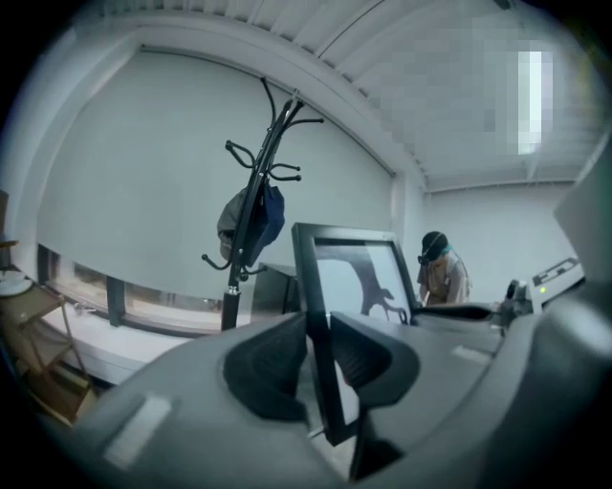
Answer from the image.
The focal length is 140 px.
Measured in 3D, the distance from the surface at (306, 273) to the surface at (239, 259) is 34 cm.
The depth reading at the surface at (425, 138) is 131 cm.
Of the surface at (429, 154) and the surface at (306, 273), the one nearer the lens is the surface at (306, 273).
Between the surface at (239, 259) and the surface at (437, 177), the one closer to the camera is the surface at (239, 259).
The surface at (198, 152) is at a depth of 65 cm.
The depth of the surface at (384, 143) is 141 cm.
